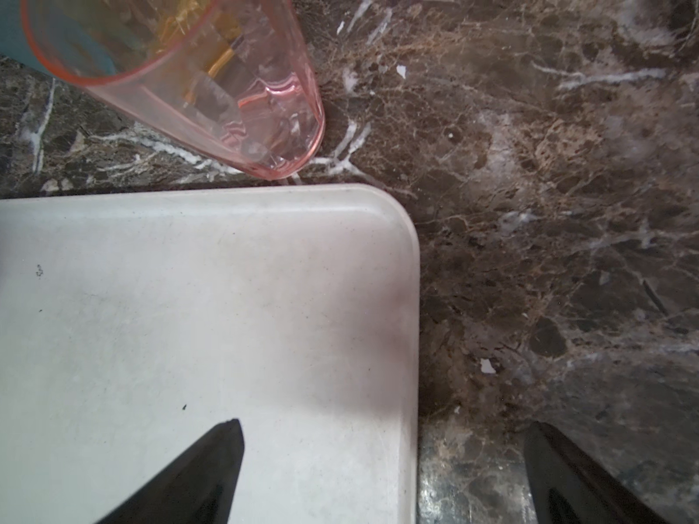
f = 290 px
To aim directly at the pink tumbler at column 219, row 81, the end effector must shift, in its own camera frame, up.
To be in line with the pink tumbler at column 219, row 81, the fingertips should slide 0.05 m to the left.
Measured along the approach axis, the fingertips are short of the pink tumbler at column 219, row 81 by 0.05 m.
